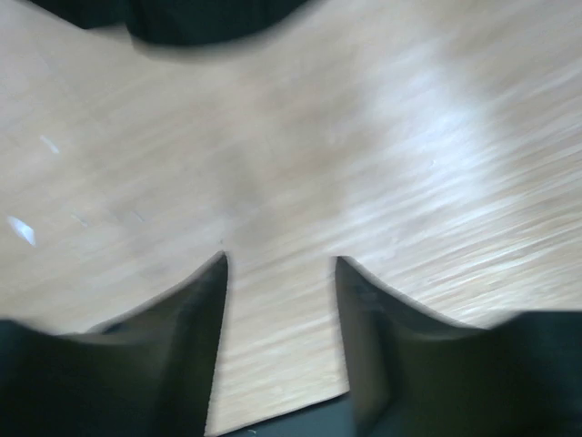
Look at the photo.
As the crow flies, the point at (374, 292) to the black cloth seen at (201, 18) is 215 mm.
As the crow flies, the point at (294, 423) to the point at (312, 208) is 188 mm.
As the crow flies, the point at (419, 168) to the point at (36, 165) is 280 mm.
